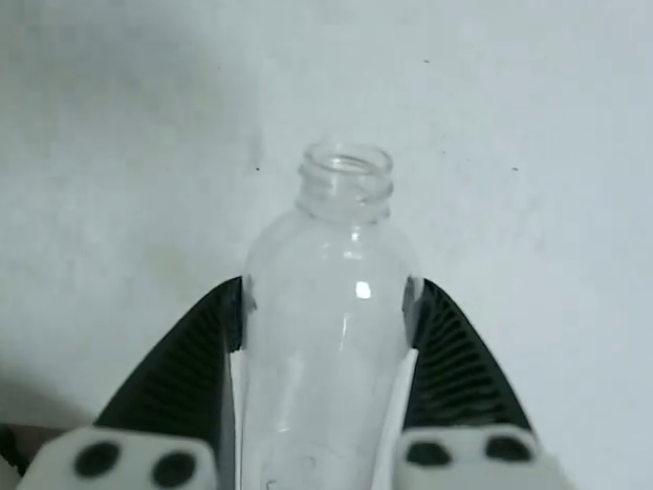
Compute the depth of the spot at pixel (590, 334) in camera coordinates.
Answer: Maybe 25.1 centimetres.
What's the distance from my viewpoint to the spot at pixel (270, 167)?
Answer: I'd estimate 21.2 centimetres.
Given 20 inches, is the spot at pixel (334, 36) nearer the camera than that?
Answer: yep
